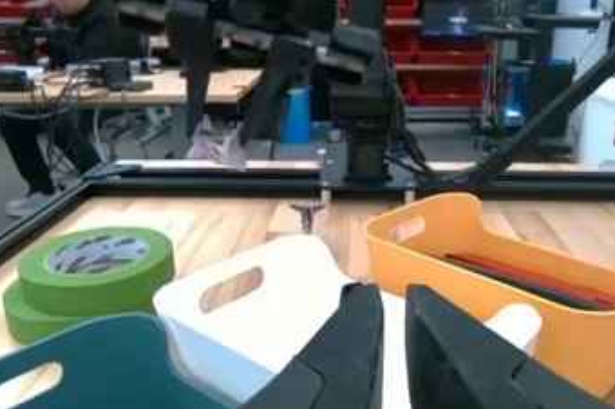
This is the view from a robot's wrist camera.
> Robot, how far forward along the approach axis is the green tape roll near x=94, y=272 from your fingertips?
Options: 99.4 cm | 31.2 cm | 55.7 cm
31.2 cm
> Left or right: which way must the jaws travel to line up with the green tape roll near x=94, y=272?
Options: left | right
left
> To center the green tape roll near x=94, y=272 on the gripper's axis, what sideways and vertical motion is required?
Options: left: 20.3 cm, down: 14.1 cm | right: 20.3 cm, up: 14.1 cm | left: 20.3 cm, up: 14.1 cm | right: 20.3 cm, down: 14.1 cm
left: 20.3 cm, down: 14.1 cm
